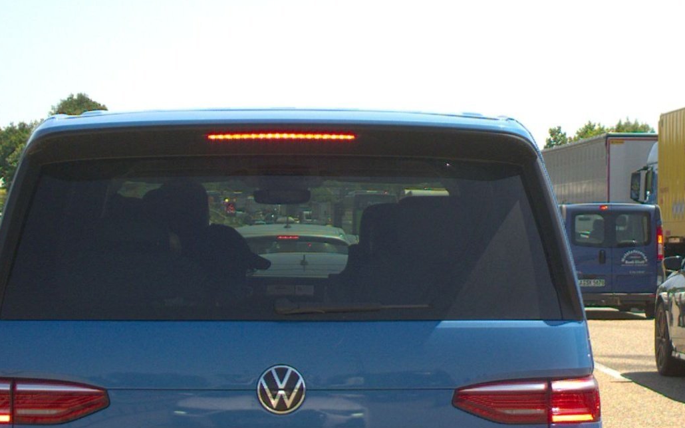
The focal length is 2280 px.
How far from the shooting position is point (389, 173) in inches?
245

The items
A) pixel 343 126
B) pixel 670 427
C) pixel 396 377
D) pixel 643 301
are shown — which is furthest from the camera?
pixel 643 301

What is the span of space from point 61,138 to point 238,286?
63 centimetres

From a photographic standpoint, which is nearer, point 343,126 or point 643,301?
point 343,126

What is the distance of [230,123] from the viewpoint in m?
6.61

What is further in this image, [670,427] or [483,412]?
[670,427]

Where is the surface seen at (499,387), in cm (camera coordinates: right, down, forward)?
(42, 46, 608)

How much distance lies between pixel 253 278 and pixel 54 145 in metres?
0.65

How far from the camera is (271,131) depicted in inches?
243

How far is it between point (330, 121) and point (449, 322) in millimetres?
841

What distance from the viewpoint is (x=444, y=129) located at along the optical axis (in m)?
6.39

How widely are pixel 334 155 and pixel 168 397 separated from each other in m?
0.78

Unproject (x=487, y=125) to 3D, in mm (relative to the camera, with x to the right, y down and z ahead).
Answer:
(434, -264, 6849)

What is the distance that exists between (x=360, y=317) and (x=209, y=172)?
70 centimetres

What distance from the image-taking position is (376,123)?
6.61 metres

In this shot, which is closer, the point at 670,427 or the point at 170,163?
the point at 170,163

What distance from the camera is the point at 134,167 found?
617cm

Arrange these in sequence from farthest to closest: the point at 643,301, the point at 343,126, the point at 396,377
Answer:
the point at 643,301 → the point at 343,126 → the point at 396,377

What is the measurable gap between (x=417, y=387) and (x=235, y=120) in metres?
1.09

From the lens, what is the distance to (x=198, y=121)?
649 cm

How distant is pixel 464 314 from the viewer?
6141 mm

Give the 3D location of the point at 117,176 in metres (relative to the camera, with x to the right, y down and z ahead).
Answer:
(-0.61, -0.10, 6.21)

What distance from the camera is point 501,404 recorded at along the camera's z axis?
6118 mm
